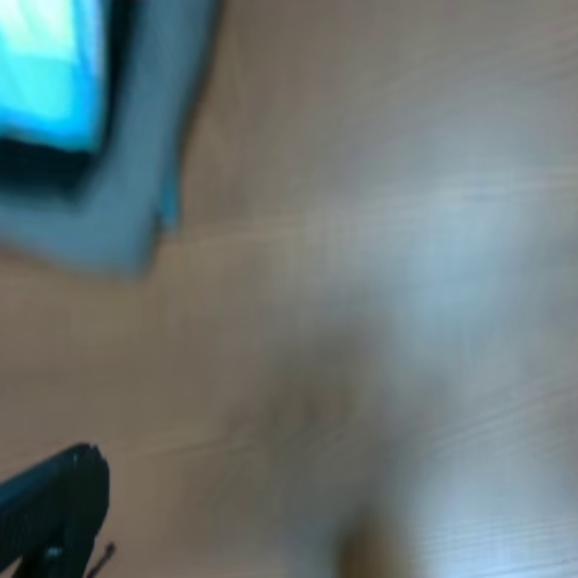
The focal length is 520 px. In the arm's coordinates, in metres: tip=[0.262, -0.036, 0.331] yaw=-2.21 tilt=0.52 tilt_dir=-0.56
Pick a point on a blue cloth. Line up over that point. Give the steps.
Blue cloth: pixel (93, 233)
Spot straight below the gripper: (374, 354)
Gap right in the picture ≈ -0.216 m
Gap up in the picture ≈ 0.093 m
Picture right, in the arm's axes = (cos(yaw), sin(yaw)) = (cos(-2.21), sin(-2.21)) = (-0.597, -0.803)
Picture up, in the arm's axes = (-sin(yaw), cos(yaw)) = (0.803, -0.597)
Move = gap right · picture right + gap up · picture up = -0.216 · (-0.597, -0.803) + 0.093 · (0.803, -0.597) = (0.204, 0.118) m
Target = tip + move = (0.262, -0.036) + (0.204, 0.118) = (0.466, 0.082) m
Distance to move = √(0.204² + 0.118²) = 0.236 m
Lined up to begin with (within 0.02 m)? 0.236 ≥ 0.02, so no
